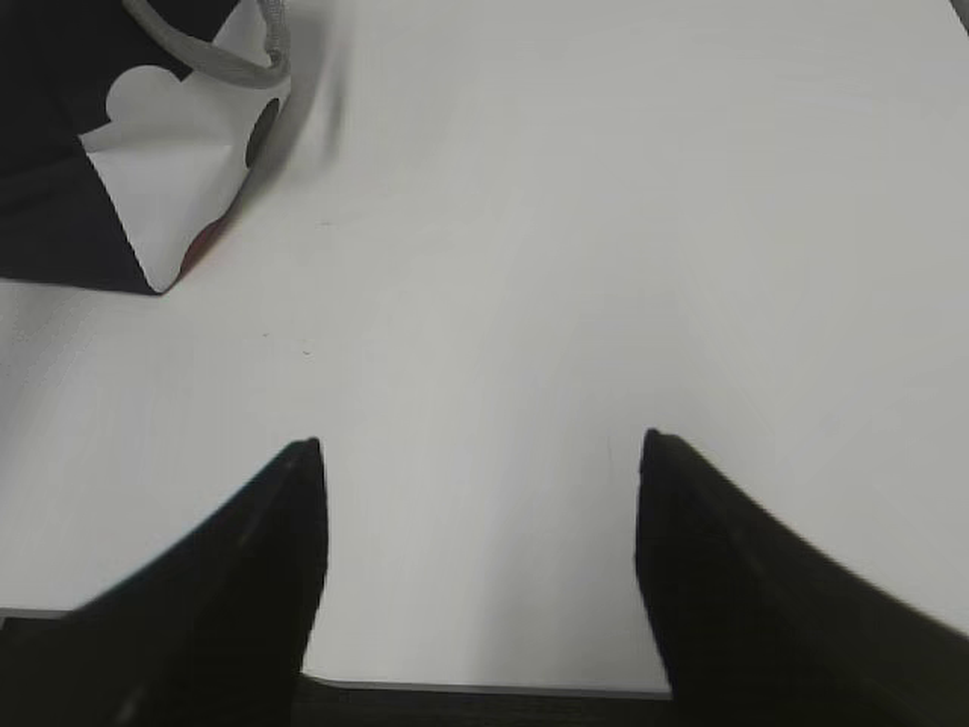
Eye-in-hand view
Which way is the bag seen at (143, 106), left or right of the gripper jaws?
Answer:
Left, judging by the image.
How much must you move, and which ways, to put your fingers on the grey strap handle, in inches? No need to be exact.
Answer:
Move 5 inches to the left, 2 inches up and 11 inches forward.
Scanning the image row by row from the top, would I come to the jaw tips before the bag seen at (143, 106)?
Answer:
No.
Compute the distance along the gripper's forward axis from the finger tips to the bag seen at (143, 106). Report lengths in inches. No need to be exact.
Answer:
I'd say 11 inches.
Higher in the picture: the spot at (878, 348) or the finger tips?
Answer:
The spot at (878, 348) is higher in the picture.
